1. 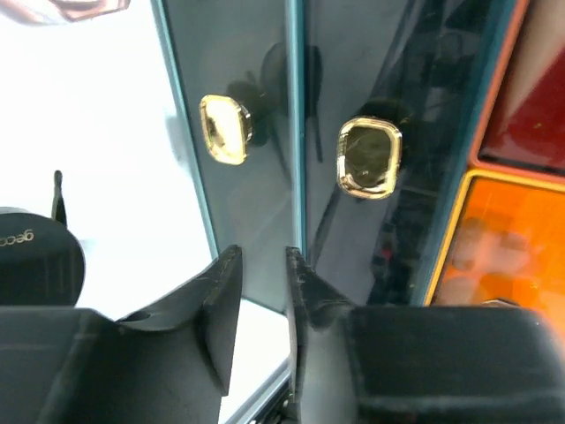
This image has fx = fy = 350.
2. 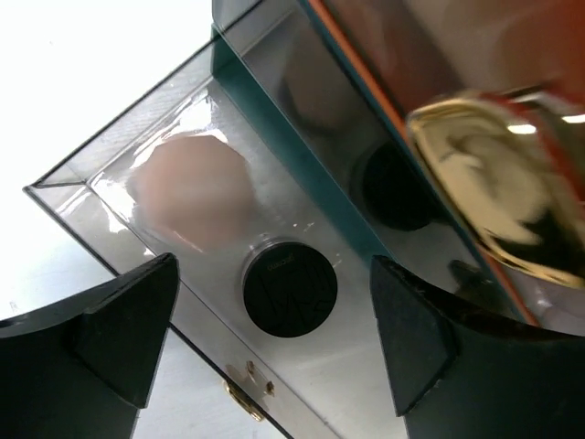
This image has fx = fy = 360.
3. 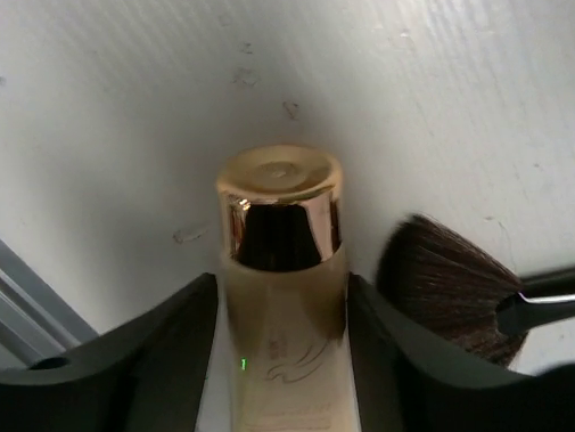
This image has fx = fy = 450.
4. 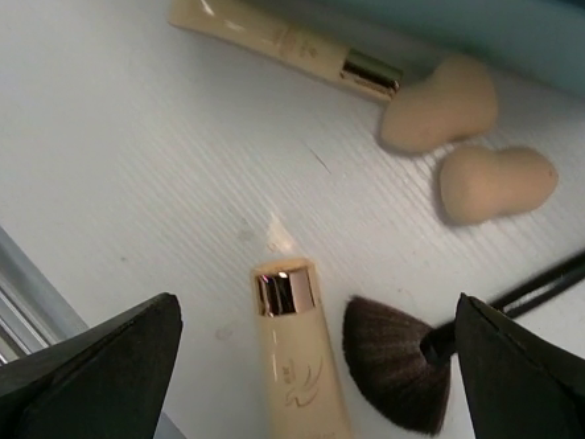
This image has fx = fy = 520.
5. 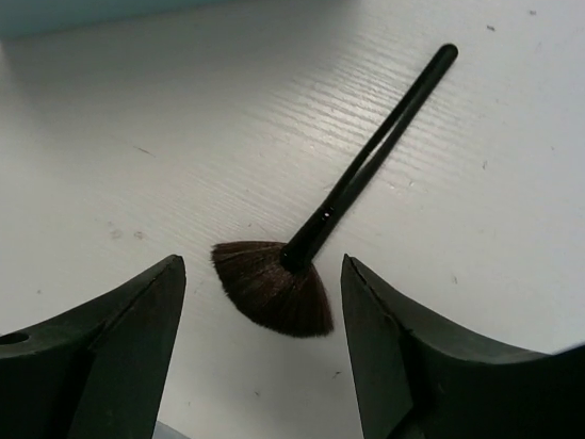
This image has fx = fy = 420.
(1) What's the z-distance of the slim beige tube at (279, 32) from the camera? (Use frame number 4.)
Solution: 26.7 cm
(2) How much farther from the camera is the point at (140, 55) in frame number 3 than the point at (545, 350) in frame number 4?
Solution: 2.6 cm
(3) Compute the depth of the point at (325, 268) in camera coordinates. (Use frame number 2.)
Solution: 23.4 cm
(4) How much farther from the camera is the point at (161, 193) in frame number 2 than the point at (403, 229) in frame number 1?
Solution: 5.6 cm
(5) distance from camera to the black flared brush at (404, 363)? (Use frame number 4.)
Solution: 25.8 cm
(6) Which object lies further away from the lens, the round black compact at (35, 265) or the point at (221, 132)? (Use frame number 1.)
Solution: the point at (221, 132)
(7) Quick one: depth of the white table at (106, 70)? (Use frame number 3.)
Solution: 12.4 cm
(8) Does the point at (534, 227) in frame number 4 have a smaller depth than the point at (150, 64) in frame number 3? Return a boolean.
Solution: false
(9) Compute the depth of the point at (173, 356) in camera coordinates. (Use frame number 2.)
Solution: 25.1 cm
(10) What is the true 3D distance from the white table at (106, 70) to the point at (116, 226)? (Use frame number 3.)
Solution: 4.9 cm
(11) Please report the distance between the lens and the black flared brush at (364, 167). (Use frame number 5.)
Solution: 23.5 cm
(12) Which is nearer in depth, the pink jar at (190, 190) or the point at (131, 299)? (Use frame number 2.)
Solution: the point at (131, 299)
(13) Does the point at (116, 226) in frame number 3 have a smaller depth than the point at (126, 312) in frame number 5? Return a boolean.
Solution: false
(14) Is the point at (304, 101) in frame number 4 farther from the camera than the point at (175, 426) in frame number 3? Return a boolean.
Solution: true
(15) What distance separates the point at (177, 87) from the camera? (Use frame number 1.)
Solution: 20.3 cm
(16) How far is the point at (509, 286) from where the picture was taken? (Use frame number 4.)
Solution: 25.9 cm
